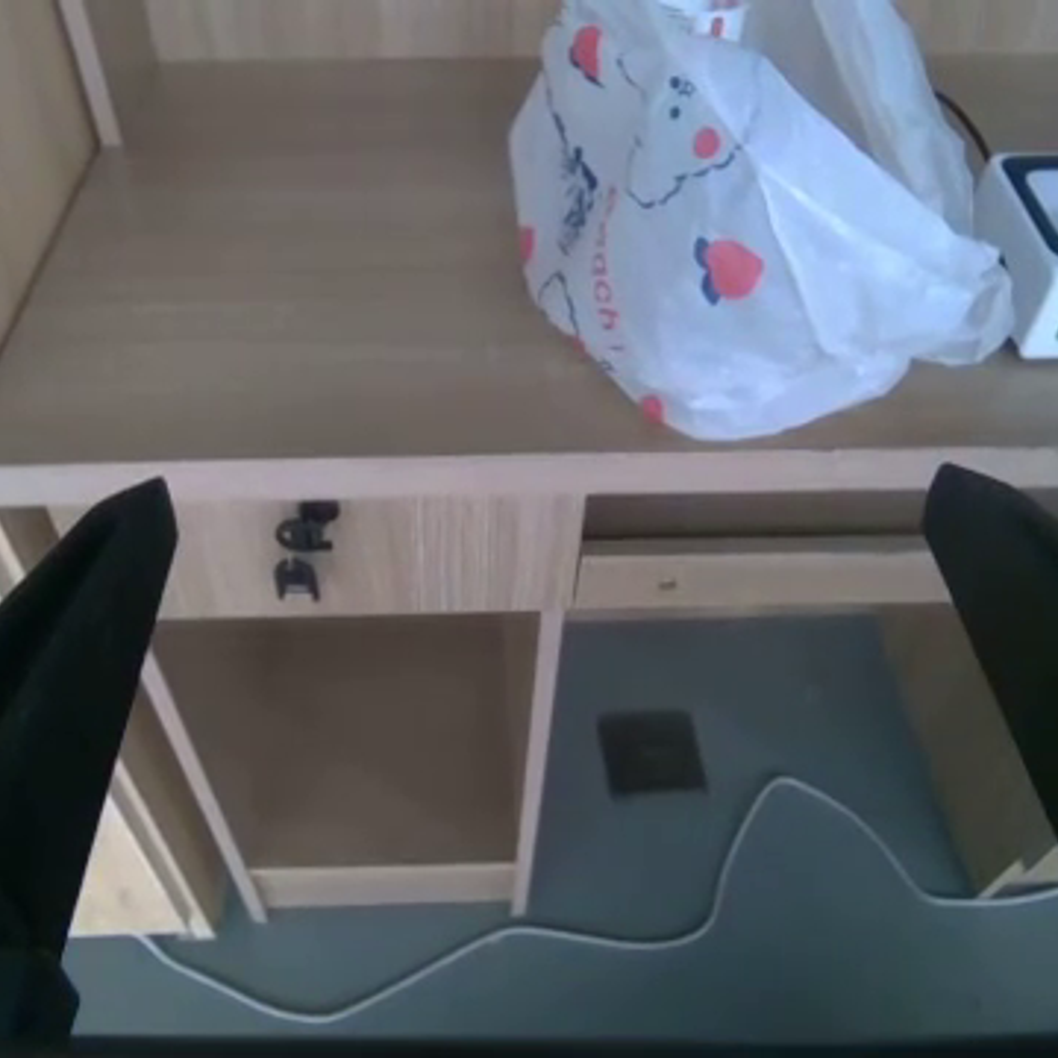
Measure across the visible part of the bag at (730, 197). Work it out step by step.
Physical span ≈ 22.6 cm
Opposite edges: (525, 266), (943, 126)
Span in the image = √((943 − 525)² + (266 − 126)²) = 441 px
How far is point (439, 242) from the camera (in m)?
0.578
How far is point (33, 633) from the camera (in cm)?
10.0
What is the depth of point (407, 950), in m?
0.925
